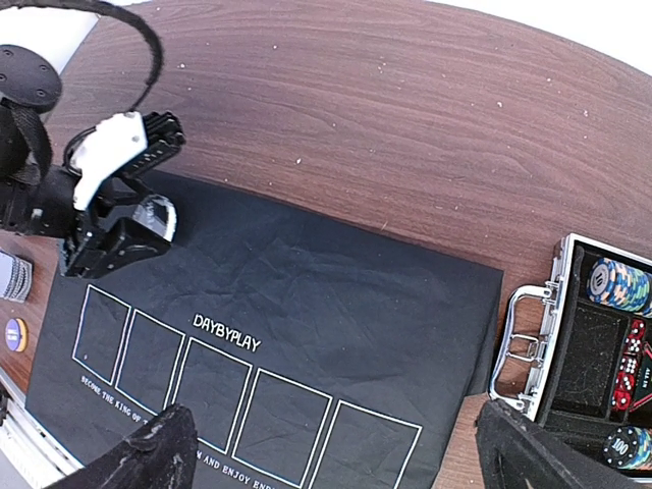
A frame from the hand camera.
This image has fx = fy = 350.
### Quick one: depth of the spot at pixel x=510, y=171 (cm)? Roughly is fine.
30cm

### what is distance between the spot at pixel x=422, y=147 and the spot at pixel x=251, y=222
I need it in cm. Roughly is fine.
18cm

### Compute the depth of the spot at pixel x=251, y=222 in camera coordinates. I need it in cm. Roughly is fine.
33cm

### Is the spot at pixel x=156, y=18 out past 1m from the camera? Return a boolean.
false

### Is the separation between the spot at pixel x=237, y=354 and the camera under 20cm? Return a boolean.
false

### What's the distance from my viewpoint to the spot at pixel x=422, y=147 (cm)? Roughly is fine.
32cm

